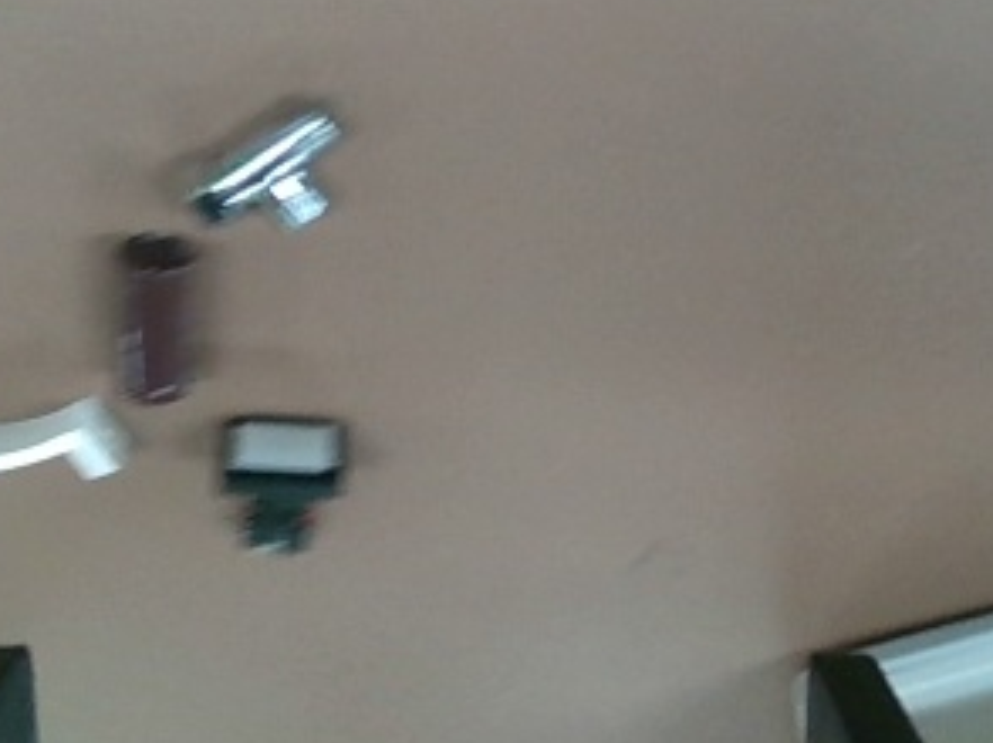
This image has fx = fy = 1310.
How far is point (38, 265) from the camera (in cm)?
50.3
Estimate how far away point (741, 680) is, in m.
0.652
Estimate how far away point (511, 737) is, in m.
0.650
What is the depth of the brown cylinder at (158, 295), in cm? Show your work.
Real size ~ 6.6 cm
Endpoints: (158, 234), (158, 403)
Size in the image = 403 - 234 = 169 px
Distance = focal length * real size / size in the image = 1310 * 6.6 / 169 = 51.2 cm
